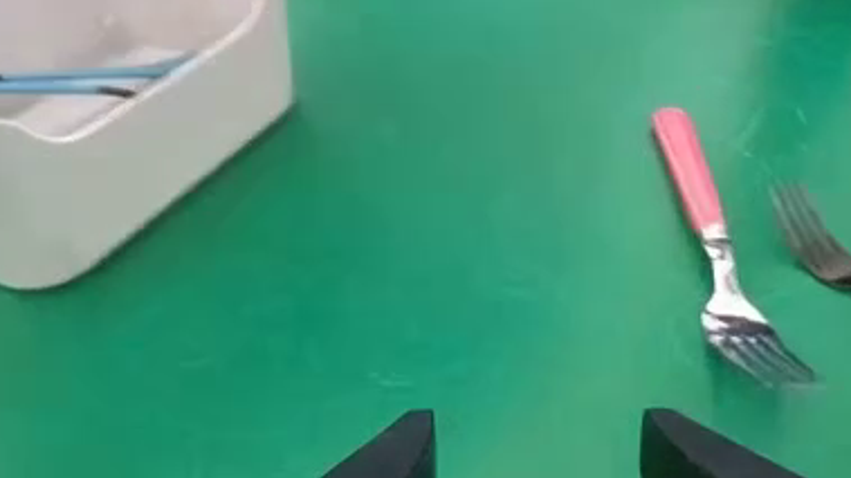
Which direction, right or left, in the camera's frame, would you tell someone to slide the red handle at (x=674, y=129) so it sits level with the gripper side to side?
left

Which way should the white bin at (x=14, y=182) slide to get closer to the centre of the photo, right or left?
right

Is the left half of the image free of the red handle at (x=674, y=129)?
yes

